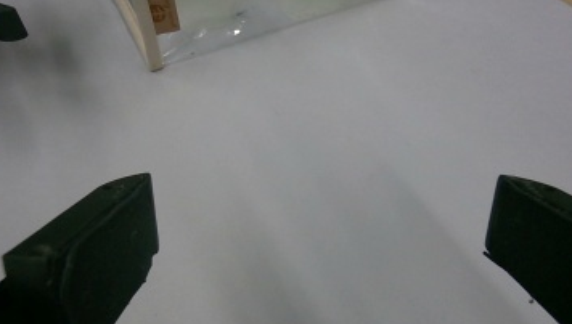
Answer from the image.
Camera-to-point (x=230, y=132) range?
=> Estimated at 23.7 centimetres.
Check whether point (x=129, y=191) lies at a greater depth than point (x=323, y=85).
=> no
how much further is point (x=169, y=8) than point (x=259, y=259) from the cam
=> 4.8 centimetres behind.
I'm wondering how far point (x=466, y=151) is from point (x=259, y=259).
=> Close to 15.2 centimetres.
